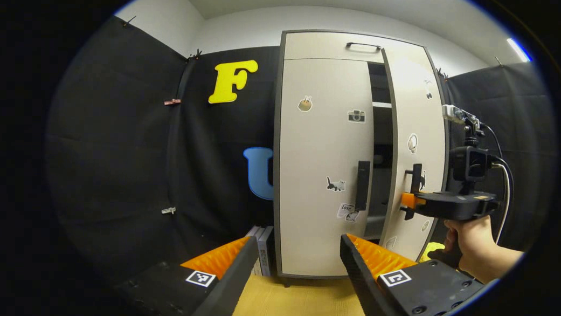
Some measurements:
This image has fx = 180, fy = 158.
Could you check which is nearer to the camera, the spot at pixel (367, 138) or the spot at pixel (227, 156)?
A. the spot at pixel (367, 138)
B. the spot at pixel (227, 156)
A. the spot at pixel (367, 138)
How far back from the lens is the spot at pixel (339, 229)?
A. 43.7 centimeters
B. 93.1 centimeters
A. 43.7 centimeters
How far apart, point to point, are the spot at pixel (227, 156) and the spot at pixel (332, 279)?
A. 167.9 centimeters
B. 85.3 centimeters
B. 85.3 centimeters
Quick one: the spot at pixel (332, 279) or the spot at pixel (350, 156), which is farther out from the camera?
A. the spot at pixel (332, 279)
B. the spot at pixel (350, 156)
A. the spot at pixel (332, 279)
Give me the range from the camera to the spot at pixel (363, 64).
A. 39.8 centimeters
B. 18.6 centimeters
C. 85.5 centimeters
A. 39.8 centimeters
